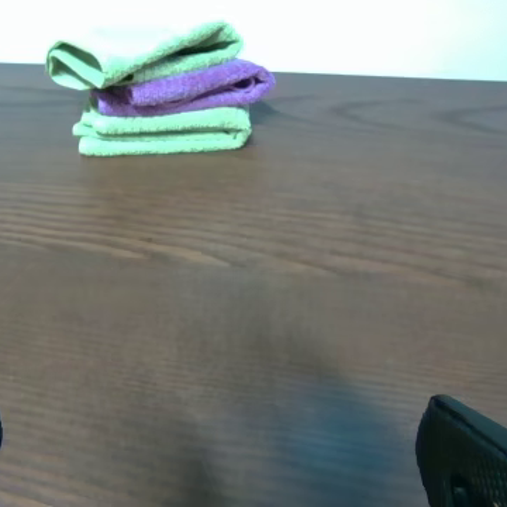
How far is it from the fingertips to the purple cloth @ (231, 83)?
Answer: 37.0 centimeters
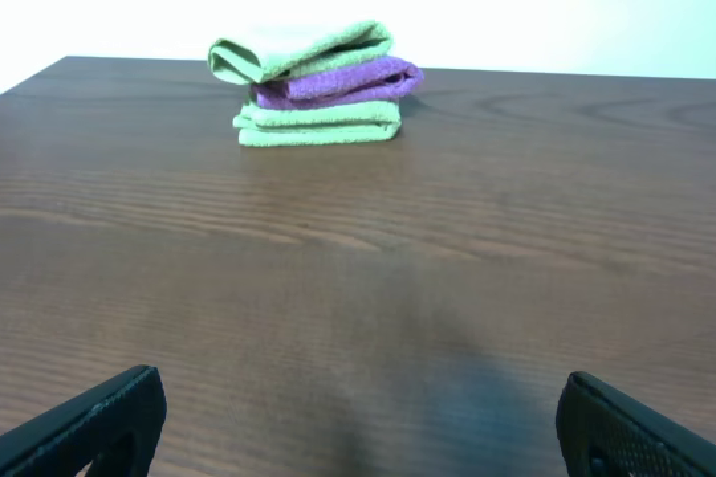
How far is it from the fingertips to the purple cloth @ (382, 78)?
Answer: 36.9 centimeters
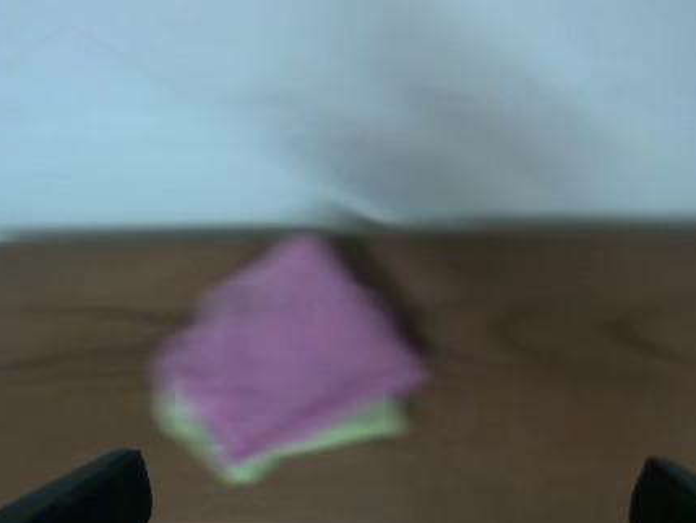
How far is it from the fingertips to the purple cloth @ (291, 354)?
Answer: 29.3 centimeters
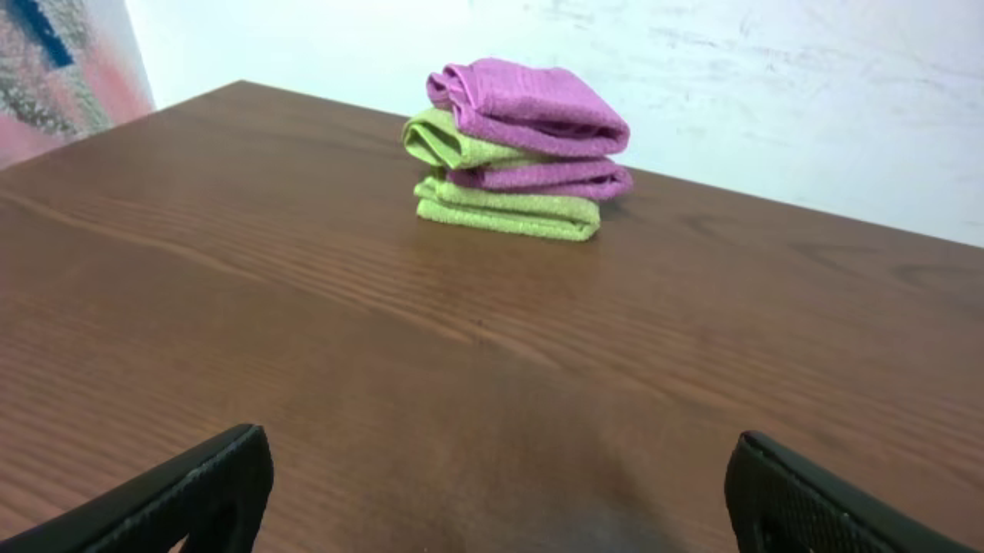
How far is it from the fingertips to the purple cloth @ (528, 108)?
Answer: 34.1 centimeters
